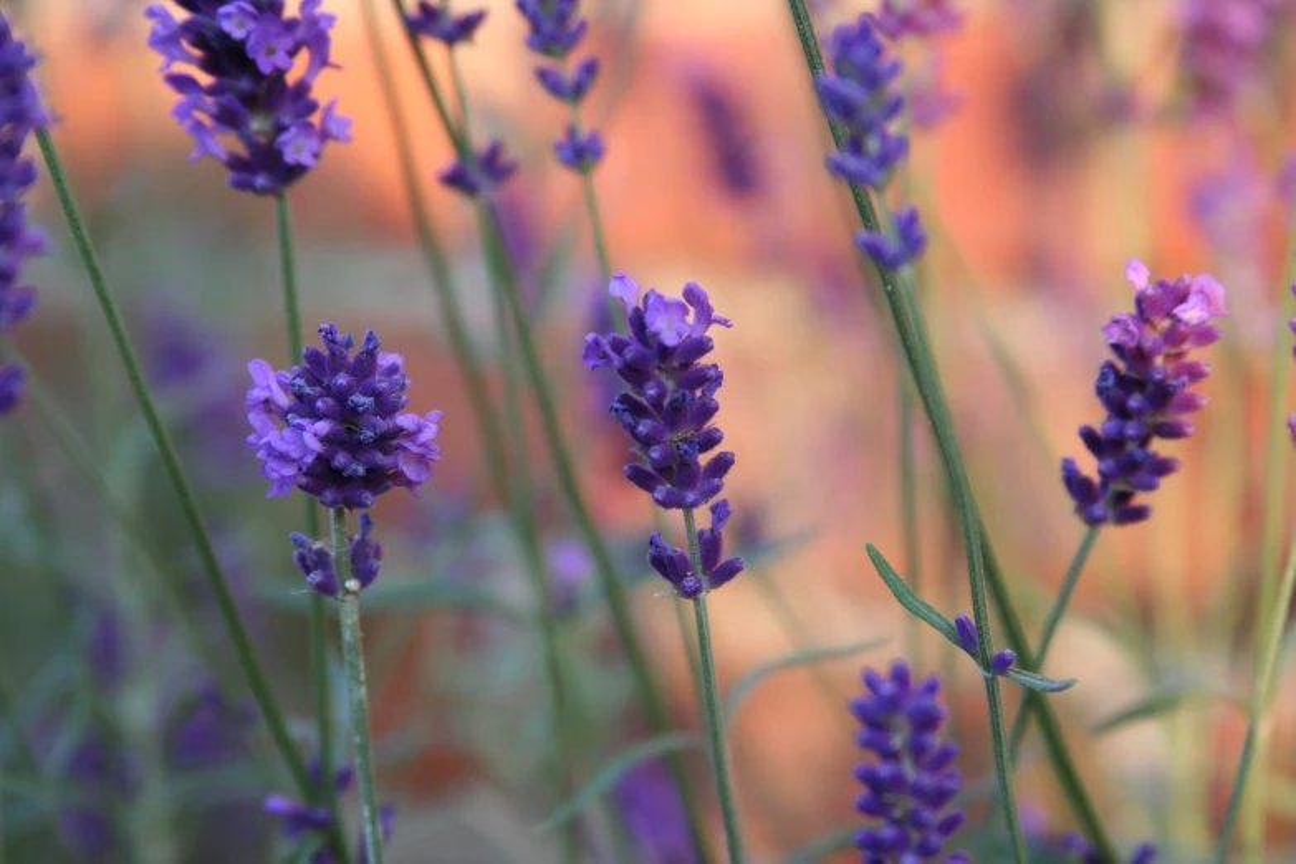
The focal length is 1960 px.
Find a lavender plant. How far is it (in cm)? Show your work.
Pixel: (677, 464)
Opposite edges: (652, 290), (737, 861)
Span in pixels = √((737 - 652)² + (861 - 290)²) = 577 px
True span ≈ 6.7 cm
Depth = focal length · true span / span in pixels = 1960 · 6.7 / 577 = 22.8 cm
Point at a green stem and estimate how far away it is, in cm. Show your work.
Pixel: (176, 472)
Opposite edges: (37, 129), (305, 795)
Span in pixels = √((305 - 37)² + (795 - 129)²) = 718 px
True span ≈ 9.3 cm
Depth = focal length · true span / span in pixels = 1960 · 9.3 / 718 = 25.4 cm
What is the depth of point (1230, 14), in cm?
39.2
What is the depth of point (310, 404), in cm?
22.3
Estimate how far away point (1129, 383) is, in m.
0.244
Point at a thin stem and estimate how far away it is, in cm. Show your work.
Pixel: (556, 444)
Opposite edges: (398, 0), (709, 854)
Span in pixels = √((709 - 398)² + (854 - 0)²) = 909 px
True span ≈ 13.9 cm
Depth = focal length · true span / span in pixels = 1960 · 13.9 / 909 = 30.0 cm
